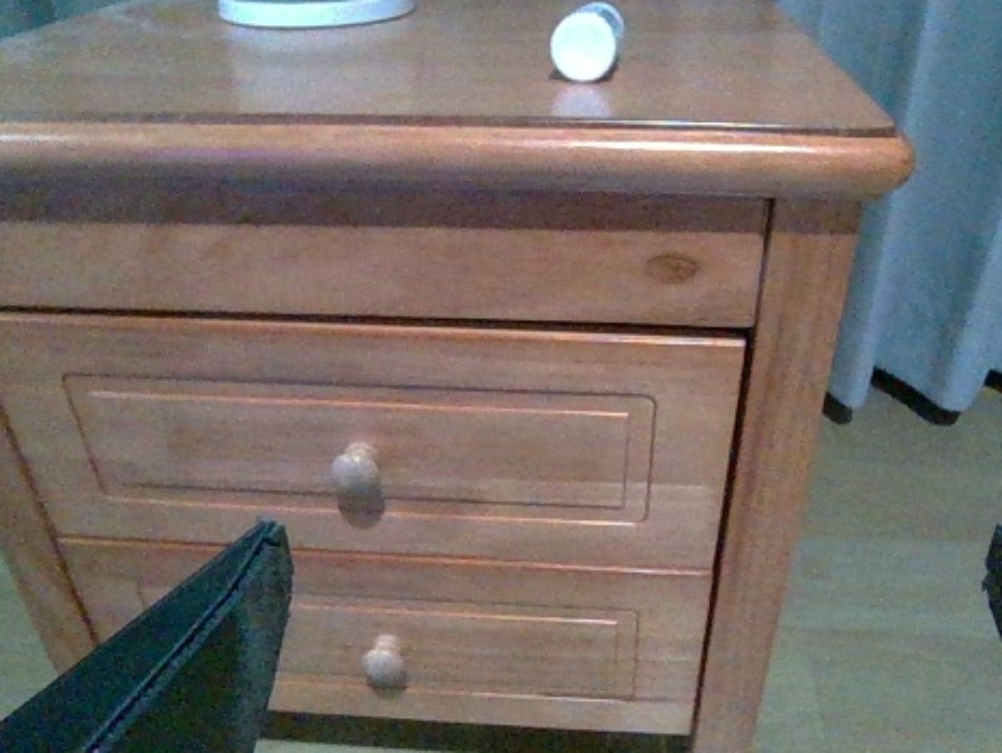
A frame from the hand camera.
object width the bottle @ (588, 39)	0.029 m.
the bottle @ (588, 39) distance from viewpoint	0.377 m.
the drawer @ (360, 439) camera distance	0.430 m.
